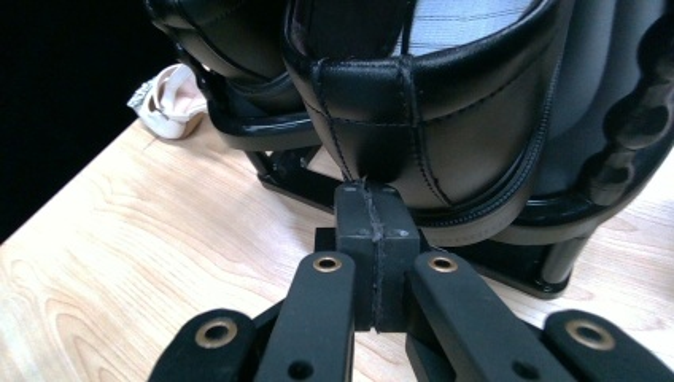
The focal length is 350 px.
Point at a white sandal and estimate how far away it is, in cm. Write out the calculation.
Pixel: (167, 102)
Edges: (153, 79), (193, 127)
Apparent size = sqrt((193 - 153)**2 + (127 - 79)**2) = 62 px
Physical size ~ 7.1 cm
Depth = focal length * physical size / apparent size = 350 * 7.1 / 62 = 40.1 cm
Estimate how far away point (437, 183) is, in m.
0.11
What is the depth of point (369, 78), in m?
0.09
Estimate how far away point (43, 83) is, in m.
0.83
